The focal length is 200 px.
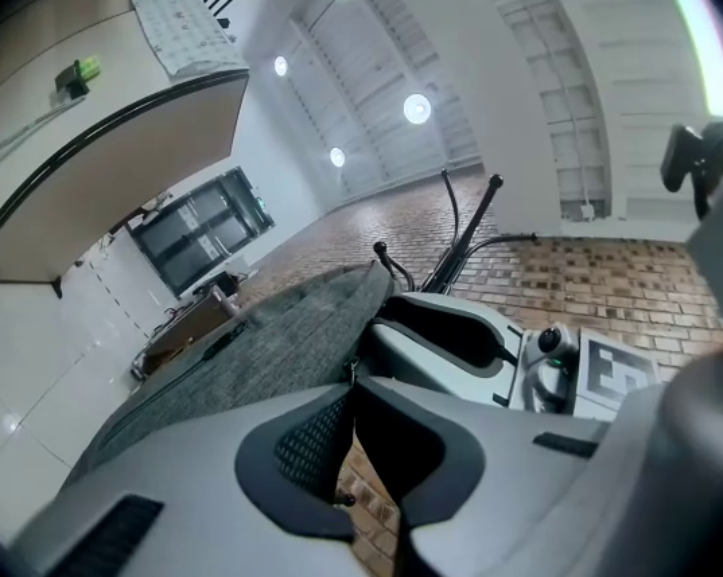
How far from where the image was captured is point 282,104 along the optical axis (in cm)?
408.0

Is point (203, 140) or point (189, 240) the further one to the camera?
point (189, 240)

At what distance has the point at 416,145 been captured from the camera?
3.73 metres

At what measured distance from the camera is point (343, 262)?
2.00 meters

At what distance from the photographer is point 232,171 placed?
3.88 metres

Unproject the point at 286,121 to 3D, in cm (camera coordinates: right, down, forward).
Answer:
(-198.9, -452.9, 430.5)

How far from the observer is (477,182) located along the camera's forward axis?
7.332 feet

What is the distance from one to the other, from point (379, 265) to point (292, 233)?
5.47 metres

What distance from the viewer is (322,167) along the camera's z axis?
5.24 m

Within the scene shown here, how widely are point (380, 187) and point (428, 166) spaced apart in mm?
1360

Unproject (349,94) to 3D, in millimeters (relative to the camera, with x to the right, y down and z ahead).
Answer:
(-222, -4569, 3645)

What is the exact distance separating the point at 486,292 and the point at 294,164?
18.563 feet

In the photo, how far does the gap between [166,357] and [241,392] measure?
1.78m

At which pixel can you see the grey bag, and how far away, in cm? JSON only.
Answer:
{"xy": [259, 343], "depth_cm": 12.2}

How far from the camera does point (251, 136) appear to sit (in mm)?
3872

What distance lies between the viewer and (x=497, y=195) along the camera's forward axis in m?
1.04

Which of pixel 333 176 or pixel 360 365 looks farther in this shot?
pixel 333 176

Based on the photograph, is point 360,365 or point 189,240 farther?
point 189,240
